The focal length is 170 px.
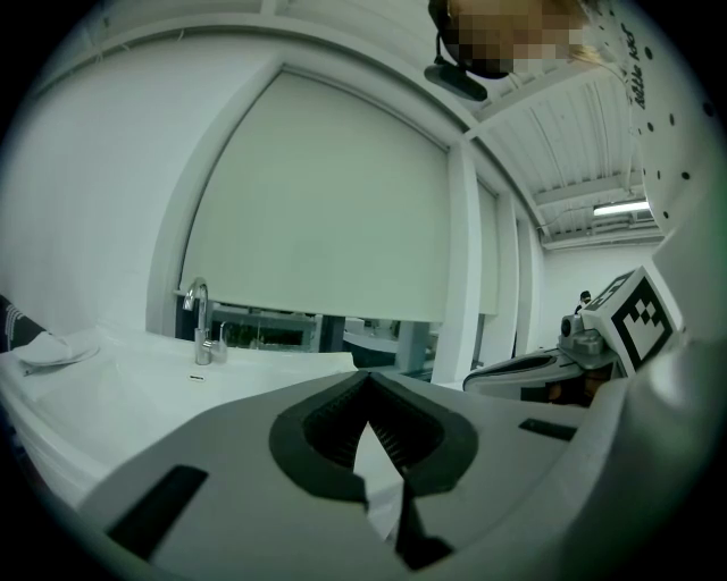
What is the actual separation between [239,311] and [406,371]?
1.457 metres

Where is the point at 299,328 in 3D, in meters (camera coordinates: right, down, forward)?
(-0.508, 0.311, 1.261)

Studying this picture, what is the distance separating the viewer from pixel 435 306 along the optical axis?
1.141 meters

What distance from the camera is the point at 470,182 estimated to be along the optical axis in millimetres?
1188

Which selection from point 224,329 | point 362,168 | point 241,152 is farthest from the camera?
point 362,168

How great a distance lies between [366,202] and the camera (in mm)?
895

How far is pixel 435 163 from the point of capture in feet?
3.912

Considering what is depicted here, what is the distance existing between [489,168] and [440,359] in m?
2.021

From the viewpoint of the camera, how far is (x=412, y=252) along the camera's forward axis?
1043 millimetres

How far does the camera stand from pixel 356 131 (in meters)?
0.864

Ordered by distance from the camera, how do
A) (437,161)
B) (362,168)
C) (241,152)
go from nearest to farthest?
(241,152) < (362,168) < (437,161)

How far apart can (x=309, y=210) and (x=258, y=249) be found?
0.298m

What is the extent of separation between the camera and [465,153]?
1200 mm

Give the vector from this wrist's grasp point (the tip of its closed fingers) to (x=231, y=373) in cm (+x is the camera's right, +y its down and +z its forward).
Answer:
(-39.9, 19.7, 28.6)

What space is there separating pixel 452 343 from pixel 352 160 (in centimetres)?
134.4

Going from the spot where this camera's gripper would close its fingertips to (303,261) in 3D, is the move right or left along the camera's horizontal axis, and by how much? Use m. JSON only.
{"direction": "left", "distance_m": 0.286}

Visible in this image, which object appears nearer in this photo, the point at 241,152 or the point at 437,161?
the point at 241,152

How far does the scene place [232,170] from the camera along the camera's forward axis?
58.3 centimetres

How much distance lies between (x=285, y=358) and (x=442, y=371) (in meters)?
1.082

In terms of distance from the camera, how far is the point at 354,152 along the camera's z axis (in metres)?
0.862

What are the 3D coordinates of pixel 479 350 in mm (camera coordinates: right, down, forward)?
(1372, 738, 1763)

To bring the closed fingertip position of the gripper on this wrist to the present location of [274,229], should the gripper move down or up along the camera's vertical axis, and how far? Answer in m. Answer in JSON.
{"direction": "up", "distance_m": 0.315}

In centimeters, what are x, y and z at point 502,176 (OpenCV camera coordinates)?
(164.6, -134.6, 150.2)

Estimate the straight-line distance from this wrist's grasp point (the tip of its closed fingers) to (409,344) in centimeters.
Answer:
148.7

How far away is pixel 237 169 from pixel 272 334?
109.1cm

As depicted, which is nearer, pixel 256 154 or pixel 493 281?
pixel 256 154
